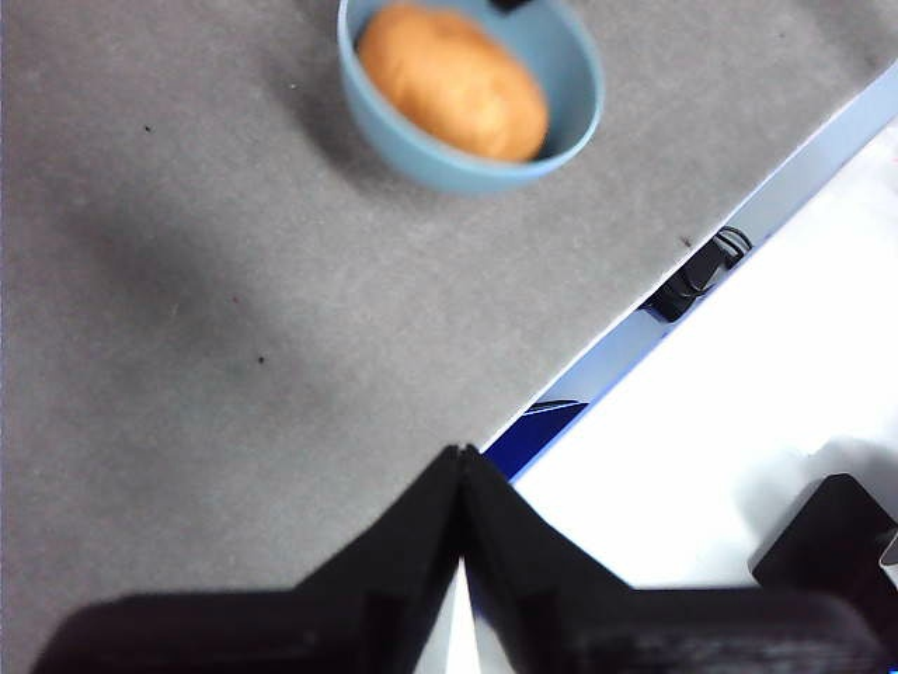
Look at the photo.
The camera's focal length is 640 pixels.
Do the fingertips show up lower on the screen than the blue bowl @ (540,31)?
yes
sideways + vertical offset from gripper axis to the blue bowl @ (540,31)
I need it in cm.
right: 4.3 cm / up: 10.5 cm
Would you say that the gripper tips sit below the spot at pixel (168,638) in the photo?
no
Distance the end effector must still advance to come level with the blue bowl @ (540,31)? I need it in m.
~0.280 m
